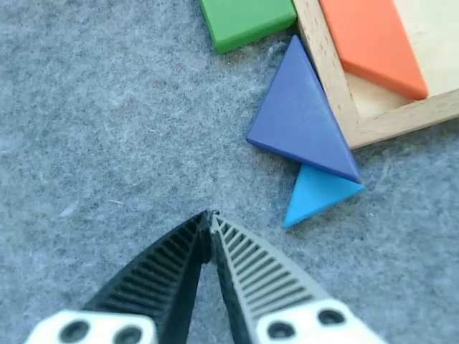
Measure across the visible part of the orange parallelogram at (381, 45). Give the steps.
Physical span ≈ 2.5 cm
Opposite edges: (341, 61), (406, 36)
Apparent span = √((406 - 341)² + (61 - 36)²) = 70 px
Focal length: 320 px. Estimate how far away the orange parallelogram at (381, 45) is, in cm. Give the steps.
Distance = focal length · physical span / apparent span = 320 · 2.5 / 70 = 11.4 cm
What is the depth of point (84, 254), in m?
0.144
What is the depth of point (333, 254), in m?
0.128
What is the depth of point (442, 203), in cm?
12.4
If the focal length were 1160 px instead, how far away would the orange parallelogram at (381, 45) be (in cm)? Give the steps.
Distance = focal length · physical span / apparent span = 1160 · 2.5 / 70 = 41.4 cm
